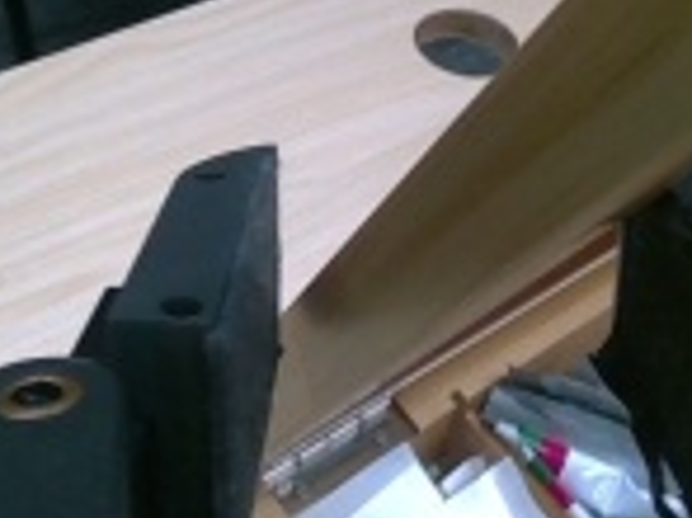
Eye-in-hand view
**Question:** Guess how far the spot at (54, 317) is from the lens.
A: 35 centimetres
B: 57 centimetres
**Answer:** A

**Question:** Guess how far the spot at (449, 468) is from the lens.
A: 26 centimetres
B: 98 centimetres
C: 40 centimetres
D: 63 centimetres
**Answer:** A

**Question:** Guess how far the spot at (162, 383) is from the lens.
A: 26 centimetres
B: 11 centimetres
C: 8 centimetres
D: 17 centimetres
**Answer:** C

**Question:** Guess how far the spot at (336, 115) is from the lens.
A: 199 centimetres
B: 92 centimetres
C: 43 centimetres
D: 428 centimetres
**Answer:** C

